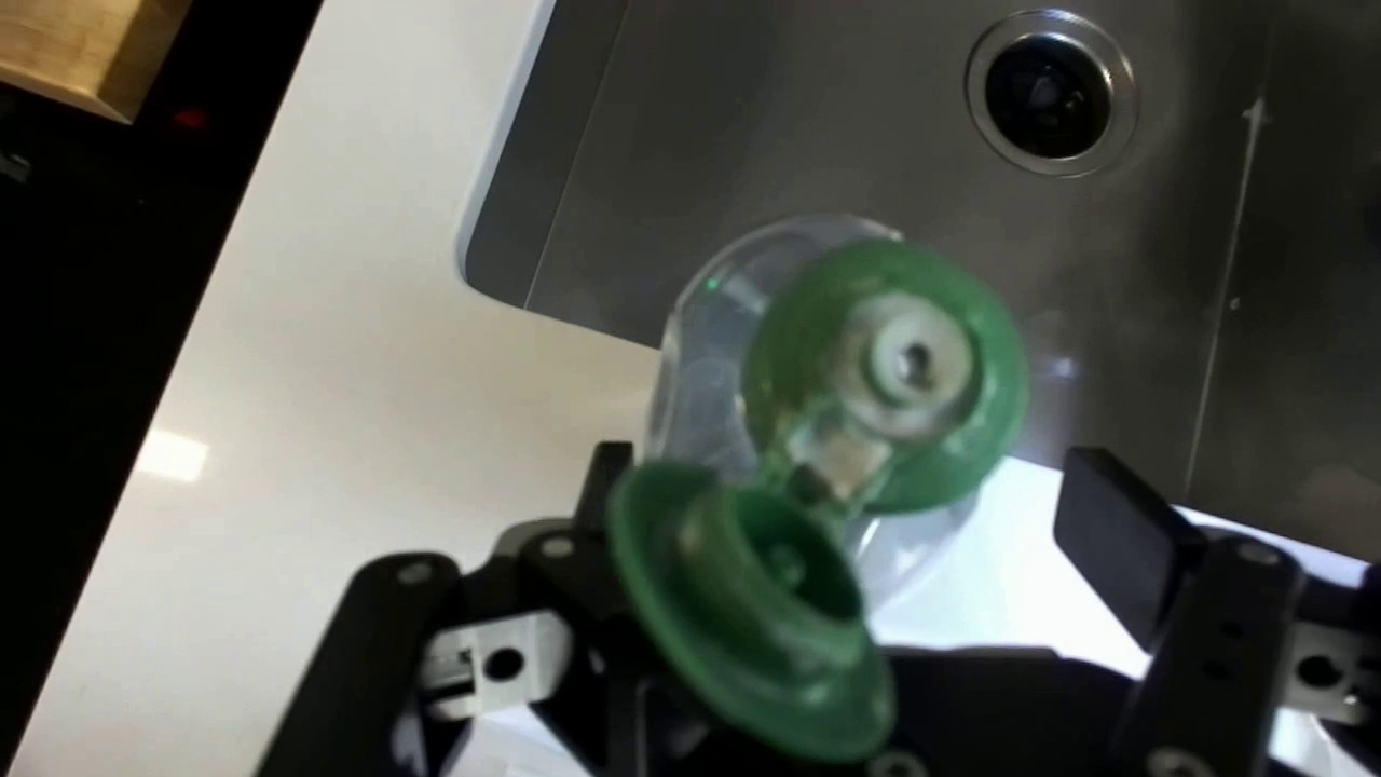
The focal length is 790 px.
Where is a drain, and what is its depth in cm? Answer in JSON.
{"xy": [1052, 90], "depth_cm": 54.4}
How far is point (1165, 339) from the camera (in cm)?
50.9
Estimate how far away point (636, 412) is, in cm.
30.0
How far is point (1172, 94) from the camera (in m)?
0.537
